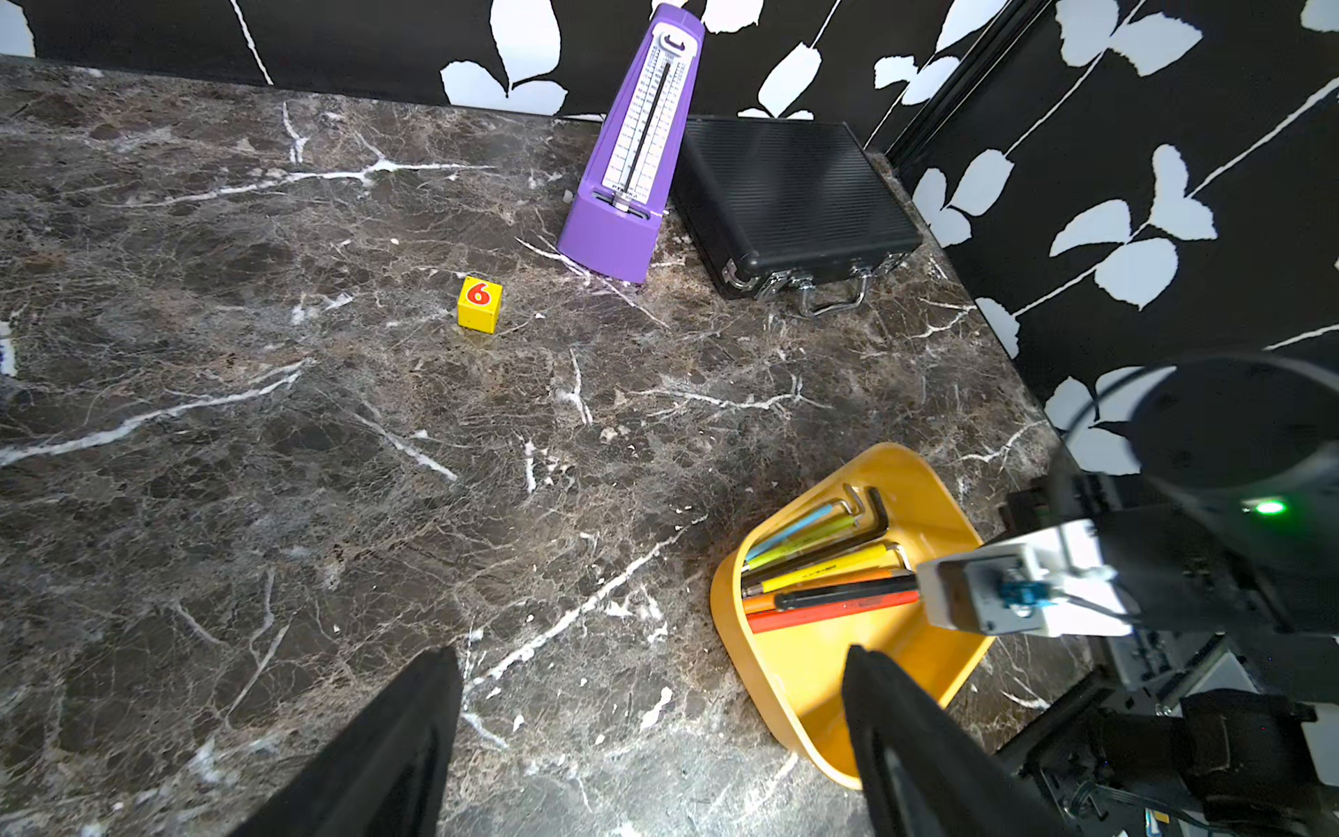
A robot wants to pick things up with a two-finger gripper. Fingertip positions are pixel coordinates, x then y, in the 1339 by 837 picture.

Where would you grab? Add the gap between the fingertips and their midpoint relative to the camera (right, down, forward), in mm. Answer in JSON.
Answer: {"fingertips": [[448, 303], [510, 321]], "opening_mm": 51, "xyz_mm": [-152, -75, 398]}

